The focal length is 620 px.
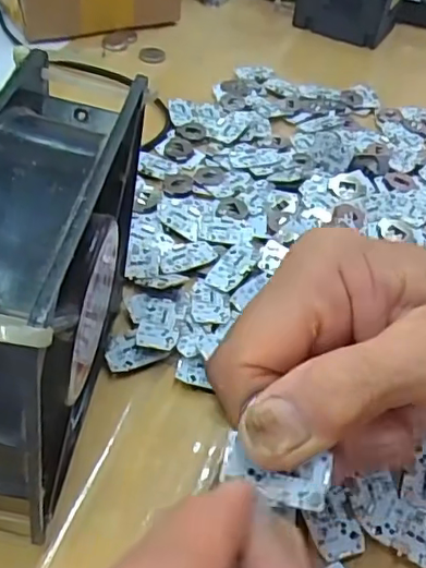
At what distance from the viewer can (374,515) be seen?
8.88 inches

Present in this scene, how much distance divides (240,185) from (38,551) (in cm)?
22.0

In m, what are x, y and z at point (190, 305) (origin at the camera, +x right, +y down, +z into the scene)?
(-0.010, 0.010, 0.290)

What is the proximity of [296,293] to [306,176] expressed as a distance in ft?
0.630

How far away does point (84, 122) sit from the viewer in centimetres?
20.8

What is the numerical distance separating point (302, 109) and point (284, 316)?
27.6 cm

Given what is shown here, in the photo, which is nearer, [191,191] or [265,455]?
[265,455]

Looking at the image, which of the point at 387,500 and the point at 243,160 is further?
the point at 243,160

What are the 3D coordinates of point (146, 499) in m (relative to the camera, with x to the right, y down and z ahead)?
(-0.024, 0.079, 0.228)

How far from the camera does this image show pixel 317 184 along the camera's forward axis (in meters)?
0.356

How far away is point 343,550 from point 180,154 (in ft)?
0.797

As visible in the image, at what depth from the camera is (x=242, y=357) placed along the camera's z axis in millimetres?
182

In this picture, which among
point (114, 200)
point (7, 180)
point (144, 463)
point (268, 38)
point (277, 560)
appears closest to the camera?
point (277, 560)

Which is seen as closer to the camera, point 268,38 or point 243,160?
point 243,160

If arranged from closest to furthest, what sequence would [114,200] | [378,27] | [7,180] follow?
[7,180] → [114,200] → [378,27]

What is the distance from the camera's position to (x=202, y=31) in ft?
1.747

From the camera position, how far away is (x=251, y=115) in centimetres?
40.8

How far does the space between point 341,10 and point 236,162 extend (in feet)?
0.754

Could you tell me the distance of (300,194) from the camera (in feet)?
1.151

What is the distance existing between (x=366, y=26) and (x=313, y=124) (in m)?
0.158

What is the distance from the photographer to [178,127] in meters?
0.397

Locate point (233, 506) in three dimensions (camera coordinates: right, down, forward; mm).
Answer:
(5, 49, 136)

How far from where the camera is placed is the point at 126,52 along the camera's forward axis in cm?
47.1
